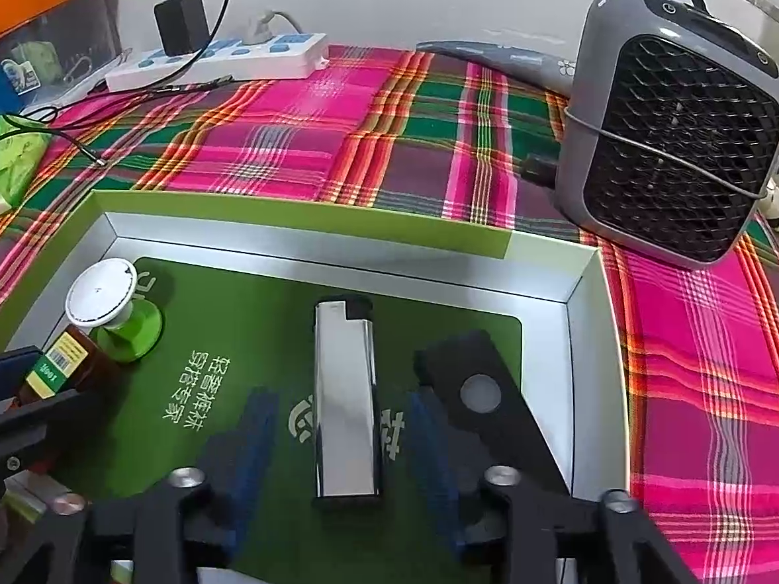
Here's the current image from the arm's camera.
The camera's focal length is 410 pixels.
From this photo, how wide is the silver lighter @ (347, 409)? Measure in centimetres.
~2.0 centimetres
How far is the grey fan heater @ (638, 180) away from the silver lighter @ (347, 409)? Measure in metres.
~0.161 metres
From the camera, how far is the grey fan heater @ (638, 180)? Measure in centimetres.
~14.3 centimetres
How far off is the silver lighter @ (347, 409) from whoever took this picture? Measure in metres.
~0.129 metres
